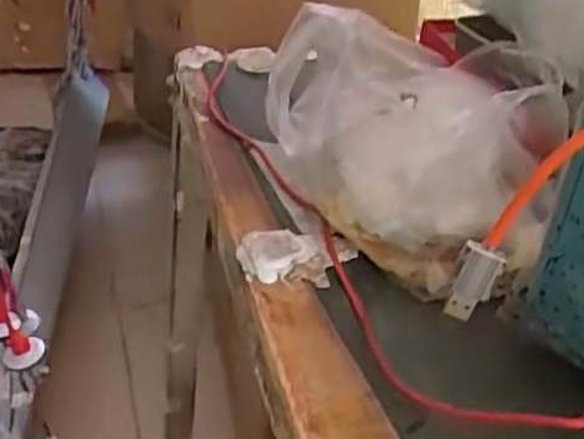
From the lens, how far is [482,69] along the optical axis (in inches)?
17.43

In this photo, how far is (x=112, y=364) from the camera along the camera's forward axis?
144.3cm

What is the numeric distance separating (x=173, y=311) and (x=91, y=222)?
0.49m

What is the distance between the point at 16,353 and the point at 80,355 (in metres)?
0.74

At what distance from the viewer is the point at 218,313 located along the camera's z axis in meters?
0.85

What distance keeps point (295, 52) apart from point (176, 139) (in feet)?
0.85

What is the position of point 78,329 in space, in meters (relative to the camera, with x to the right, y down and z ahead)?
(-0.384, 0.198, 1.387)

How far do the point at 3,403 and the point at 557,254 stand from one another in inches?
22.95

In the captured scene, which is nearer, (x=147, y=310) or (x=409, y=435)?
(x=409, y=435)

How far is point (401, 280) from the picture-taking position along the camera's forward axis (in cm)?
42.0

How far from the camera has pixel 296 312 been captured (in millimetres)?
392

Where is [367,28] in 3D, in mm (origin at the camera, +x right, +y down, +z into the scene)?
(49, -122, 486)

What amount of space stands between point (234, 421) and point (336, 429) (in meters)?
0.66

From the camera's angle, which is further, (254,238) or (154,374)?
(154,374)

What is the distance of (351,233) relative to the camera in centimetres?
42.8

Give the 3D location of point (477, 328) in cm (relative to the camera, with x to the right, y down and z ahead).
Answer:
(9.8, 5.7, 39.8)

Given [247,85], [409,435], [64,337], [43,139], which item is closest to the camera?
[409,435]

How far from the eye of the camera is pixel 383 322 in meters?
0.39

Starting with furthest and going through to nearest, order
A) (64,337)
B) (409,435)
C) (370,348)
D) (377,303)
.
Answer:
(64,337) > (377,303) > (370,348) > (409,435)

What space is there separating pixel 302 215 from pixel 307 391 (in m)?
0.14

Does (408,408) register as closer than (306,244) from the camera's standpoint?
Yes

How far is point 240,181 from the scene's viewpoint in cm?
54.7

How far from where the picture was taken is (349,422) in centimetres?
33.6
